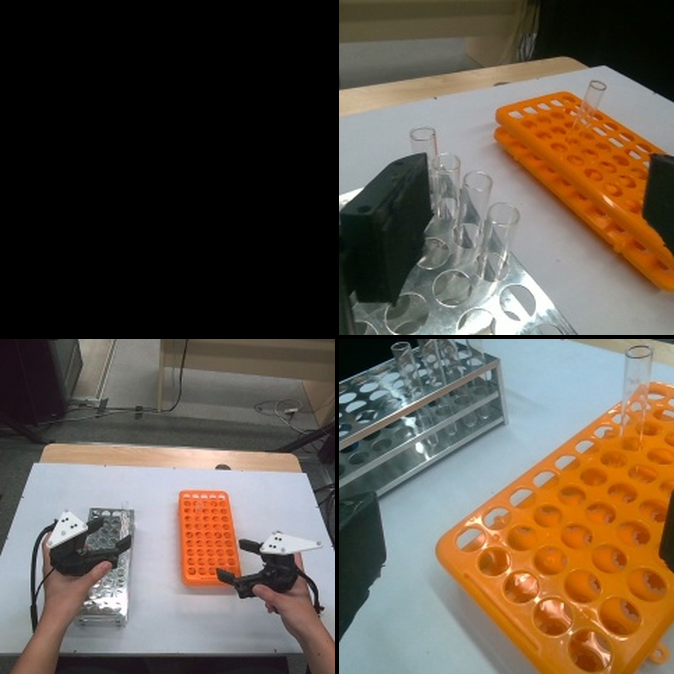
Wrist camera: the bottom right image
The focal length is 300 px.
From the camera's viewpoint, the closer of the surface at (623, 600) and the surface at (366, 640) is the surface at (623, 600).
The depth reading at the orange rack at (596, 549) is 0.17 m.
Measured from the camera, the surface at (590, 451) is 0.23 m away.
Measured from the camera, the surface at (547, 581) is 0.16 m away.
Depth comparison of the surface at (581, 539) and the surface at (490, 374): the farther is the surface at (490, 374).
